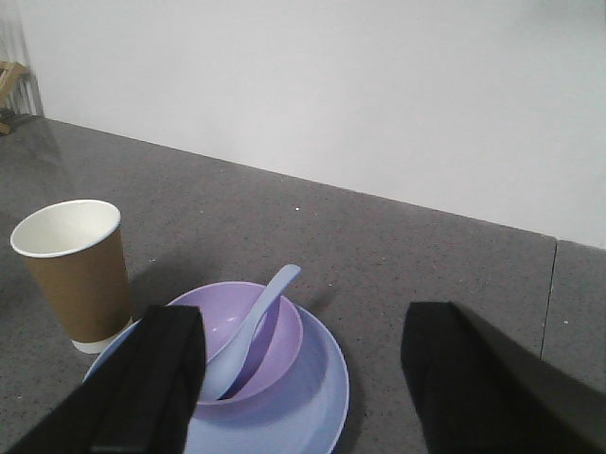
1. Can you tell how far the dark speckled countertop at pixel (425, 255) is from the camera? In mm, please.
585mm
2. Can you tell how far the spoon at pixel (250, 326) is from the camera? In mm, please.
428mm
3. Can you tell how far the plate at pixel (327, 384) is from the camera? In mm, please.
413mm
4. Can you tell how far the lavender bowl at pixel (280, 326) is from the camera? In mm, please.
445mm
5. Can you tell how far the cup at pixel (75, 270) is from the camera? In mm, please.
399mm
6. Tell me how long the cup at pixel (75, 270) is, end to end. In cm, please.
13.8cm
